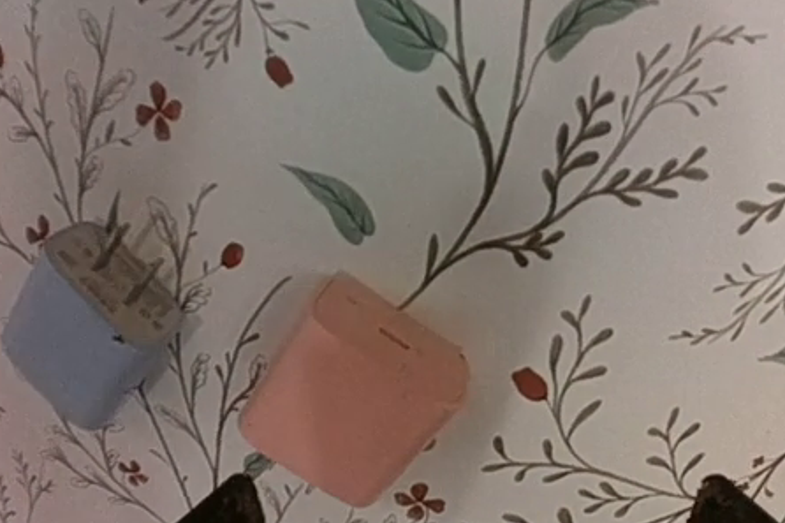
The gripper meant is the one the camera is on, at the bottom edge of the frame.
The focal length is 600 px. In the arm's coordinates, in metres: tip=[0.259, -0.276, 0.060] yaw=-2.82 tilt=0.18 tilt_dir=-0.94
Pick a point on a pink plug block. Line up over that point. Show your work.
Pink plug block: at (365, 383)
Where the gripper would land: (490, 352)
Error right in the image ≈ -0.025 m
Error up in the image ≈ 0.006 m, after correcting for the viewing angle (in raw pixels, the point is below the landing spot)
Image right, in the arm's axes = (cos(yaw), sin(yaw)) = (cos(-2.82), sin(-2.82)) = (-0.949, -0.316)
Image up, in the arm's axes = (-sin(yaw), cos(yaw)) = (0.316, -0.949)
Move = error right × image right + error up × image up = -0.025 × (-0.949, -0.316) + 0.006 × (0.316, -0.949) = (0.026, 0.002) m
New position = tip + move = (0.259, -0.276) + (0.026, 0.002) = (0.285, -0.274) m
Length of the move = √(0.026² + 0.002²) = 0.026 m
Lined up before moving (within 0.02 m)? 0.026 ≥ 0.02, so no
